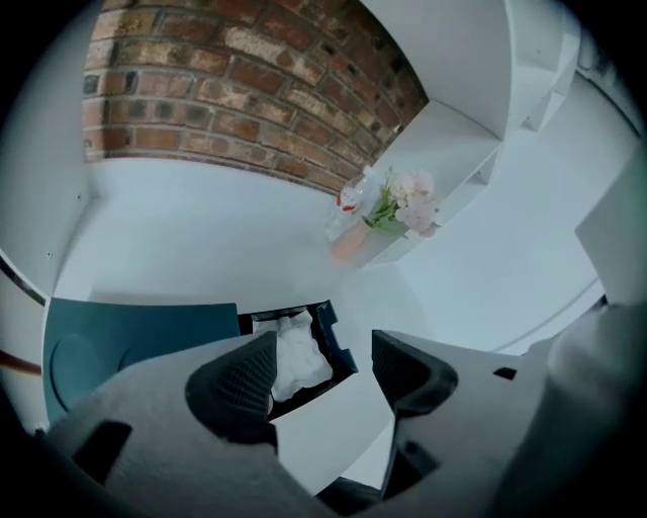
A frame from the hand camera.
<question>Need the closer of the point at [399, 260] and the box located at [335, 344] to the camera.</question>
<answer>It's the box located at [335, 344].</answer>
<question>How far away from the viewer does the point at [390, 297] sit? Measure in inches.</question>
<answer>19.0 inches, roughly.</answer>
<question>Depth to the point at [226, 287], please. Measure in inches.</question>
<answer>The depth is 8.6 inches.</answer>
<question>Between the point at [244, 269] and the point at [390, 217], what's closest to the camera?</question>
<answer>The point at [244, 269] is in front.</answer>
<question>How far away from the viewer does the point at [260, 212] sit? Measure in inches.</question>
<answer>Around 12.8 inches.</answer>
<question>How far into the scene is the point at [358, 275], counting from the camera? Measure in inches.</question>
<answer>It's 17.3 inches away.</answer>
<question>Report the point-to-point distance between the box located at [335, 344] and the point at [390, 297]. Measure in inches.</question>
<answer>Best guess: 12.7 inches.</answer>
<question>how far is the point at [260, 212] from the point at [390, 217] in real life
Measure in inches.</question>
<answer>About 11.2 inches, straight-line.</answer>
